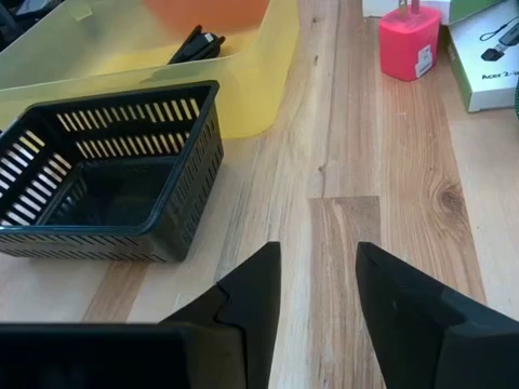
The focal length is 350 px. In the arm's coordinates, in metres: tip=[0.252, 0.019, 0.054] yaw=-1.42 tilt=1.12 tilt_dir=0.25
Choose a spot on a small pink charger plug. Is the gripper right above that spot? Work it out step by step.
Small pink charger plug: at (410, 40)
Spot straight below the gripper: (342, 337)
Offset right in the picture ≈ 0.069 m
Offset up in the picture ≈ 0.175 m
Picture right, in the arm's axes = (cos(yaw), sin(yaw)) = (cos(-1.42), sin(-1.42)) = (0.150, -0.989)
Picture up, in the arm's axes = (-sin(yaw), cos(yaw)) = (0.989, 0.150)
Move = offset right × picture right + offset up × picture up = 0.069 × (0.150, -0.989) + 0.175 × (0.989, 0.150) = (0.183, -0.042) m
Target = tip + move = (0.252, 0.019) + (0.183, -0.042) = (0.435, -0.023) m
Distance to move = √(0.183² + (-0.042)²) = 0.188 m
Lined up (within 0.02 m)? 0.188 ≥ 0.02, so no
